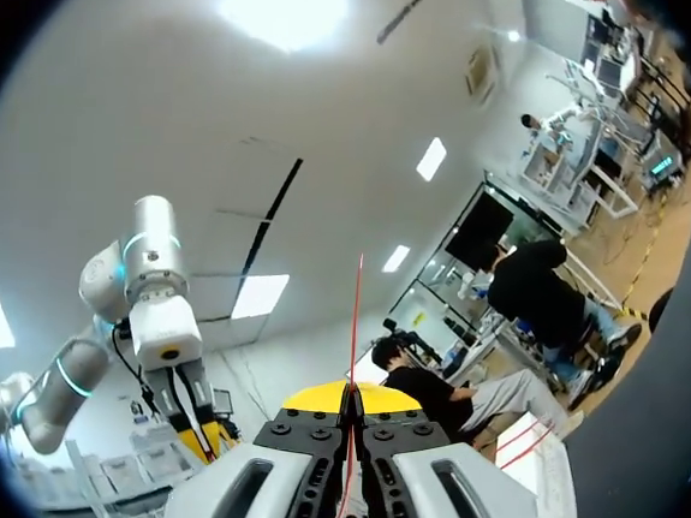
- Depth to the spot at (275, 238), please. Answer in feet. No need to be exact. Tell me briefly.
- 8 ft from the camera.
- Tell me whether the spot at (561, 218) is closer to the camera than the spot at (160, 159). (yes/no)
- no
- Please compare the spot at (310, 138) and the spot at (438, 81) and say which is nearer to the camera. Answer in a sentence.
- That would be the spot at (310, 138).
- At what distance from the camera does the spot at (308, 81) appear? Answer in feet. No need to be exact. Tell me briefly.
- 5 ft, roughly.
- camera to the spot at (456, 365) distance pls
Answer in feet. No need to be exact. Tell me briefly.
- Somewhere near 6 ft.
